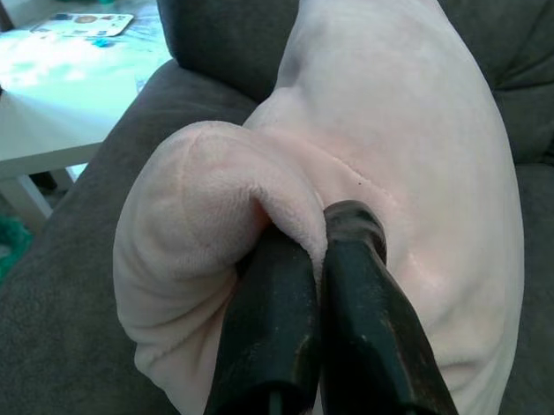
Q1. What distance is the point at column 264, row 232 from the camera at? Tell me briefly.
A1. Maybe 7.5 cm.

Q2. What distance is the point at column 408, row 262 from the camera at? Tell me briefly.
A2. Maybe 10.7 cm.

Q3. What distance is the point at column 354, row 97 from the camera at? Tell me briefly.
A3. Maybe 14.2 cm.

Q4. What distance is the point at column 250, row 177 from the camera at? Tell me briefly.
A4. Maybe 7.0 cm.

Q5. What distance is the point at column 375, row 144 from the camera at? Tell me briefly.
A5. Maybe 12.5 cm.

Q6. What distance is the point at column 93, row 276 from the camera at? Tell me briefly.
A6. Maybe 28.0 cm.

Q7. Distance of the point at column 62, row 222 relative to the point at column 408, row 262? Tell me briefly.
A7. The distance is about 32.8 cm.

